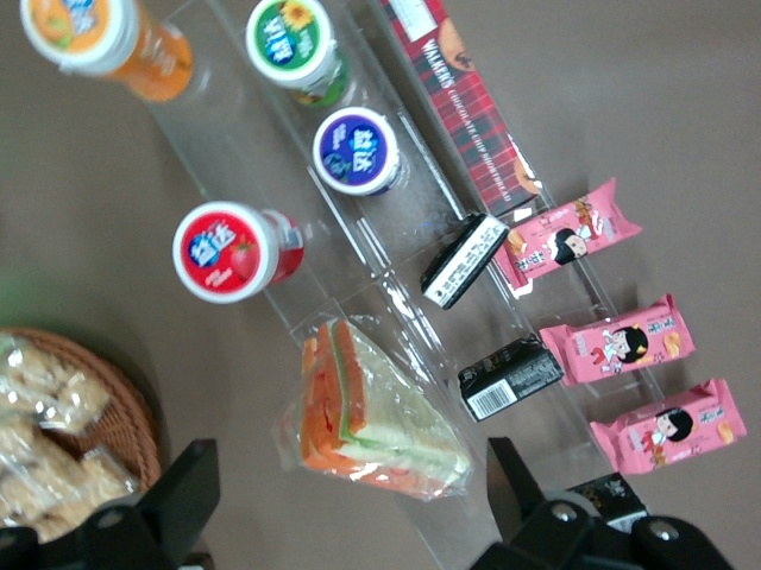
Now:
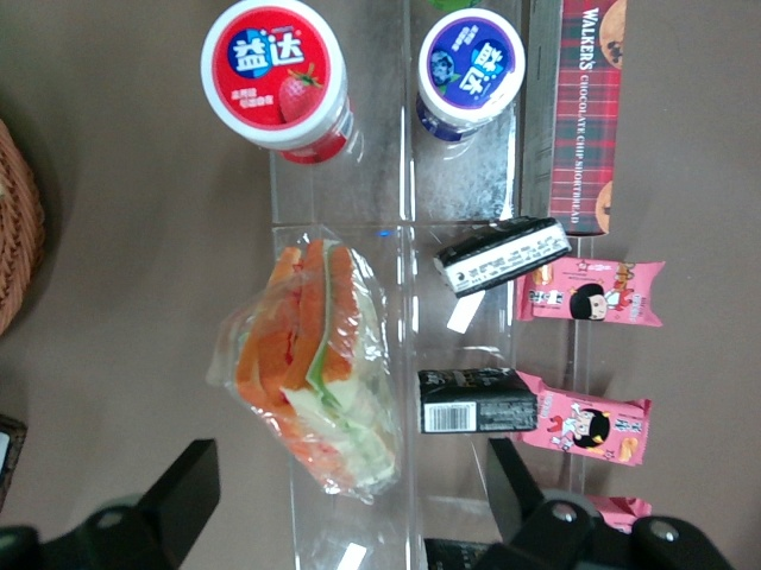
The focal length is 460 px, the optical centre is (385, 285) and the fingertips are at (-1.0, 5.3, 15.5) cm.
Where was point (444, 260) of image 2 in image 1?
[421, 287]
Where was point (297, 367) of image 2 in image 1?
[336, 430]
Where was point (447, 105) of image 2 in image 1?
[353, 187]
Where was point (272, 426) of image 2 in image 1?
[347, 476]
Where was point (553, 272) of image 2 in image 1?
[523, 238]
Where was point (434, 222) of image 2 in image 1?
[406, 256]
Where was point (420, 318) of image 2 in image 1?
[438, 332]
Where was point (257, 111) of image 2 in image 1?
[225, 283]
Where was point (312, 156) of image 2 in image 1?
[284, 274]
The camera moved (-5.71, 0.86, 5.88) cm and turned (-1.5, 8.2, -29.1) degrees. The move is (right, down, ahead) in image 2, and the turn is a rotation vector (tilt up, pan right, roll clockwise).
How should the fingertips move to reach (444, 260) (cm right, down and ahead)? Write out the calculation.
Match in image 1: (421, 287)
Lens distortion: small
With the camera's turn undone = (421, 287) rotated by (1.5, -8.2, 29.1) degrees = (355, 276)
Shift in x = 355 - 444 = -89 px
Pixels from centre = 355 - 385 = -30 px
Depth = (focal length · move right - pixels from centre · move ahead) / shift = (460 · (-5.71) - (-30) · 5.88) / (-89) = (-2626.6 - (-176.4)) / (-89) = -2450.2 / (-89) = 27.5 cm
Right of the camera = (x - centre x) · depth / focal length = (444 - 385) · 27.5 / 460 = 3.5 cm
Down from the camera = (y - centre y) · depth / focal length = (260 - 285) · 27.5 / 460 = -1.5 cm
Offset = (right, down, depth) - fingertips = (3.5, -1.5, 27.5) - (-1.0, 5.3, 15.5) = (4.5, -6.8, 12.0) cm
Between the fingers? no
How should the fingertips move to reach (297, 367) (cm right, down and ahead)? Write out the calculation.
Match in image 1: (336, 430)
Lens distortion: small
With the camera's turn undone = (336, 430) rotated by (1.5, -8.2, 29.1) degrees = (207, 362)
Shift in x = 207 - 297 = -90 px
Pixels from centre = 207 - 385 = -178 px
Depth = (focal length · move right - pixels from centre · move ahead) / shift = (460 · (-5.71) - (-178) · 5.88) / (-90) = (-2626.6 - (-1046.64)) / (-90) = -1579.96 / (-90) = 17.6 cm
Right of the camera = (x - centre x) · depth / focal length = (297 - 385) · 17.6 / 460 = -3.4 cm
Down from the camera = (y - centre y) · depth / focal length = (367 - 285) · 17.6 / 460 = 3.1 cm
Offset = (right, down, depth) - fingertips = (-3.4, 3.1, 17.6) - (-1.0, 5.3, 15.5) = (-2.4, -2.2, 2.1) cm
Between the fingers? no
